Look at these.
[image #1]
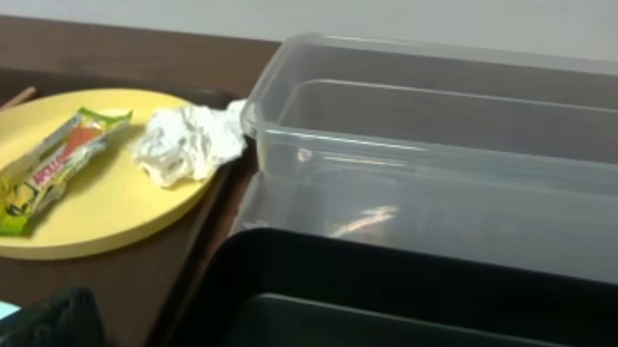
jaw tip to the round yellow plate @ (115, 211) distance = 30.2 centimetres
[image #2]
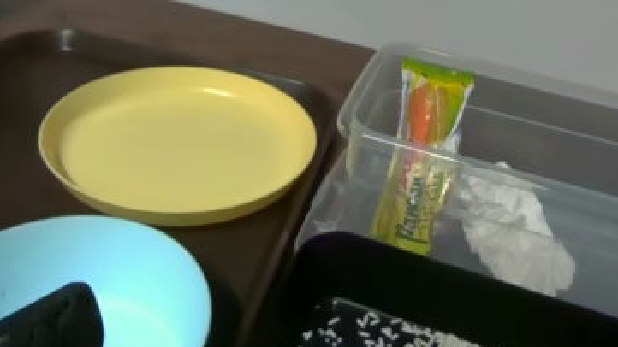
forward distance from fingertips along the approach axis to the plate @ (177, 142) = 29.1 centimetres
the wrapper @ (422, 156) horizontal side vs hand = right
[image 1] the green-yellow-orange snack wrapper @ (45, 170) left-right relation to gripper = left
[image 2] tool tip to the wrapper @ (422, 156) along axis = 20.1 centimetres
